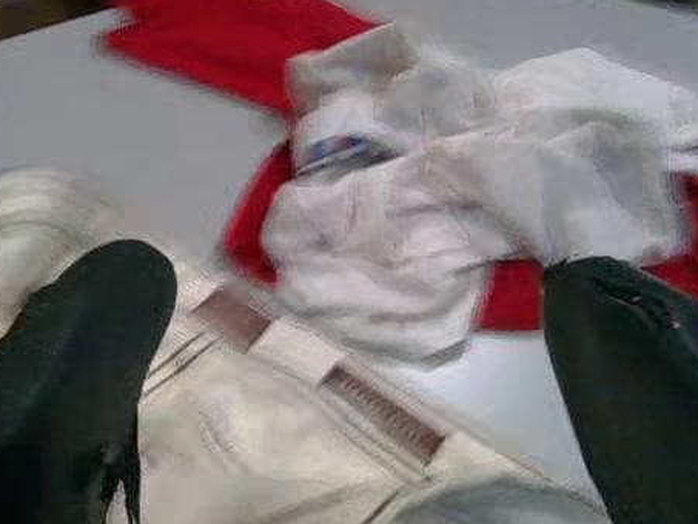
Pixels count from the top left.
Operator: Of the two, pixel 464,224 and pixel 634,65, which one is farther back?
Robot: Pixel 634,65
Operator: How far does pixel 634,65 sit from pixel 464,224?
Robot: About 308 mm
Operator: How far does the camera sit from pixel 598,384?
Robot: About 85 mm
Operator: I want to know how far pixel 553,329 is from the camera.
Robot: About 98 mm
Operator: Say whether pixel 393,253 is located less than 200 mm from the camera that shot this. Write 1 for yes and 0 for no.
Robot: 0
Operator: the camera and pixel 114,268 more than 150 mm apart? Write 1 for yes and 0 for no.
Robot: 0
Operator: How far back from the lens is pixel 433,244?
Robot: About 341 mm
